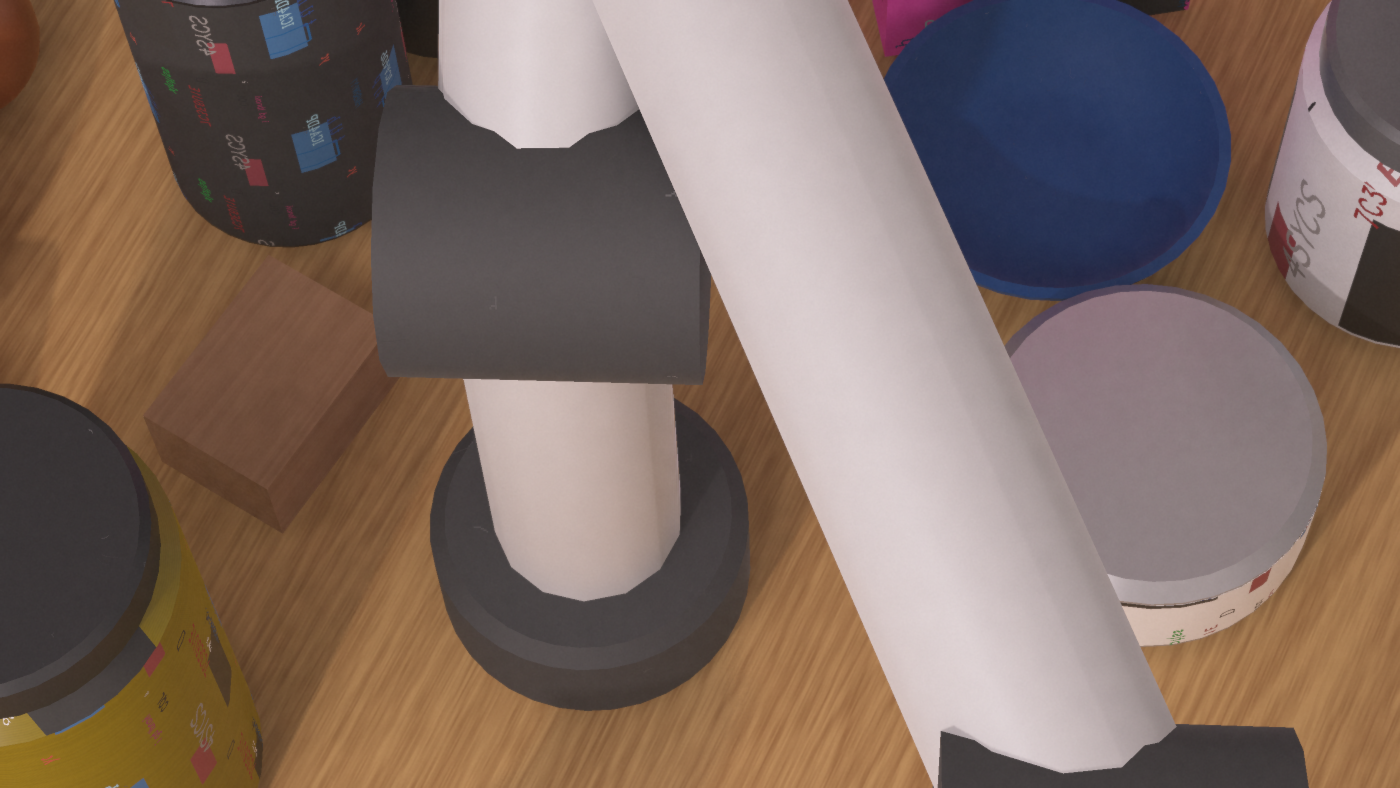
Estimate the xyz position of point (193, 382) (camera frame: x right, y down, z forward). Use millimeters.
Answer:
(-124, -3, 791)

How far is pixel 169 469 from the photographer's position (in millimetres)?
810

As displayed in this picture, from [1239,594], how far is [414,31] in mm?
264

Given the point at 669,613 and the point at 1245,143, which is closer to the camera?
the point at 669,613

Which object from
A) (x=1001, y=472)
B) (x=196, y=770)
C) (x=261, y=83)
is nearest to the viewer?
(x=1001, y=472)

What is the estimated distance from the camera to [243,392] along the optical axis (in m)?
0.789

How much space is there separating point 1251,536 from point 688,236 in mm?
206

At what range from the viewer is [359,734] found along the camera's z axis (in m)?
0.778

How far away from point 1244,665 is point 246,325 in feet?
0.848

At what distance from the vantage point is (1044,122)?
0.843 meters

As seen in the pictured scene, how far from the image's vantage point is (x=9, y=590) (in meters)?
0.644

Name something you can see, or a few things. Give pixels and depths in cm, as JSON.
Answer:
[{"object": "block", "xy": [271, 394], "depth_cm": 78.9}]

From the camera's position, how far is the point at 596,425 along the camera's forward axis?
2.204ft

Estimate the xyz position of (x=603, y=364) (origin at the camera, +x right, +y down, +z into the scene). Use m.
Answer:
(-0.019, -0.006, 0.627)

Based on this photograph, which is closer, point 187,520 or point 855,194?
point 855,194

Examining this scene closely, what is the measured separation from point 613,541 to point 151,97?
0.171m

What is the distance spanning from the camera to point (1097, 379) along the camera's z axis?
776 mm

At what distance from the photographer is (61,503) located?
2.139 ft
